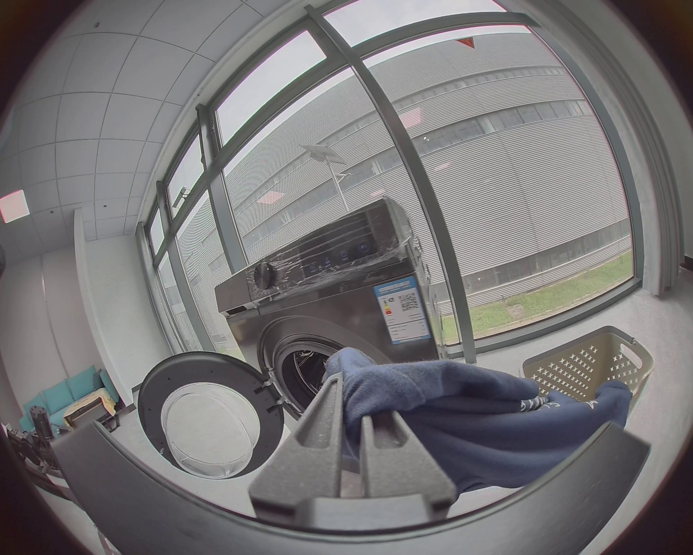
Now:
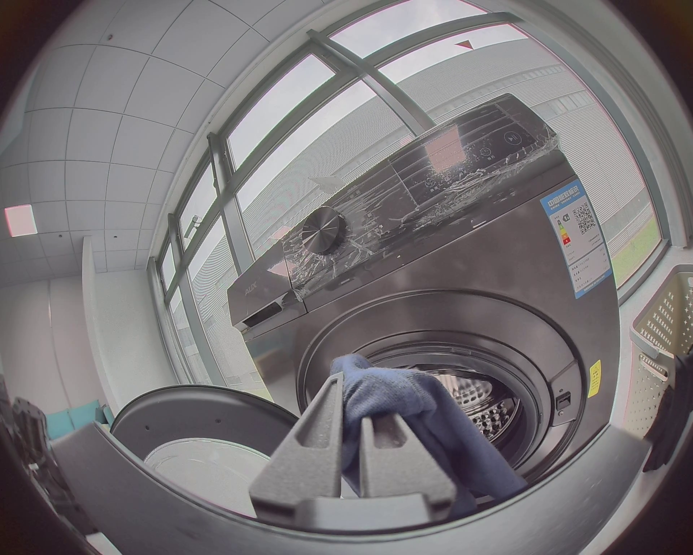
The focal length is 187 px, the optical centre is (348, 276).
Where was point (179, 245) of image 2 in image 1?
[167, 212]
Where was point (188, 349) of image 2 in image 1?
[175, 307]
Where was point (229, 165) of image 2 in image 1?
[217, 140]
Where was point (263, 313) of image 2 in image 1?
[237, 310]
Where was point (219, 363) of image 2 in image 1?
[205, 321]
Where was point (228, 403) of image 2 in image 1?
[216, 361]
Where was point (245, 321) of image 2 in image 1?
[226, 311]
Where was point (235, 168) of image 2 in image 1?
[222, 144]
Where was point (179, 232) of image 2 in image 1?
[167, 198]
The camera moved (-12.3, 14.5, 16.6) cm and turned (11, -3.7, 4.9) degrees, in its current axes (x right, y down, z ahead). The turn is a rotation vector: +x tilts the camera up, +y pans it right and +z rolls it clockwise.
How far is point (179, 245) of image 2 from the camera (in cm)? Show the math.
Match in image 1: (167, 212)
Lens distortion: too large to triangulate
Depth ~ 216.3 cm
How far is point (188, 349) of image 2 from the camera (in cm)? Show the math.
Match in image 1: (175, 307)
Lens distortion: too large to triangulate
Depth ~ 224.7 cm
